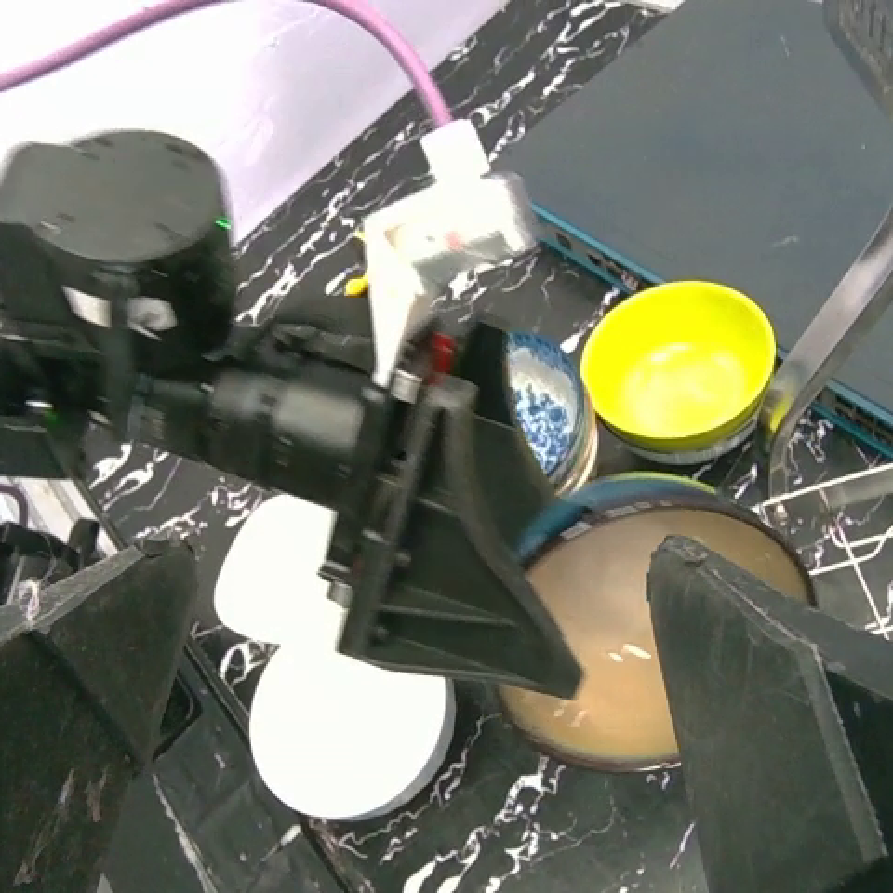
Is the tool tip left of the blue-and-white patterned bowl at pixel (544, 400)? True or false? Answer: true
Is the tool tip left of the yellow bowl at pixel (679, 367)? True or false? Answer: true
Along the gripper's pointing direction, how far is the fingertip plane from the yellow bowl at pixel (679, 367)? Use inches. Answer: roughly 11.5 inches
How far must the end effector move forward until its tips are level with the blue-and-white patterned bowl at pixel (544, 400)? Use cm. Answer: roughly 26.8 centimeters
